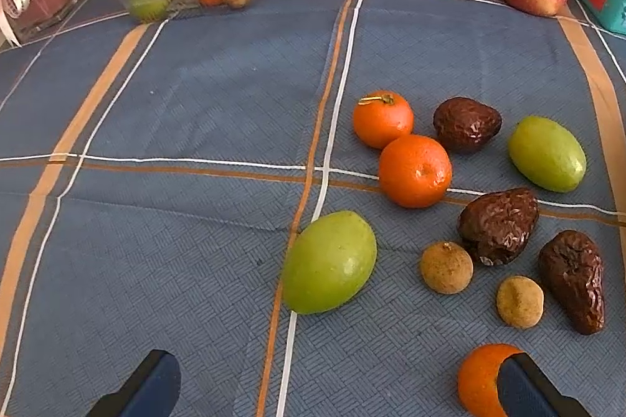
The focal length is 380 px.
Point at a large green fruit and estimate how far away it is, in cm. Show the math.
Pixel: (330, 259)
Endpoints: (287, 305), (368, 224)
Apparent size = sqrt((368 - 287)^2 + (305 - 224)^2) = 115 px
Real size: about 5.3 cm
Depth = focal length * real size / apparent size = 380 * 5.3 / 115 = 17.5 cm
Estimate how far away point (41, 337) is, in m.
0.193
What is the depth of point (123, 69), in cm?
29.4
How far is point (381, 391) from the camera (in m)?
0.170
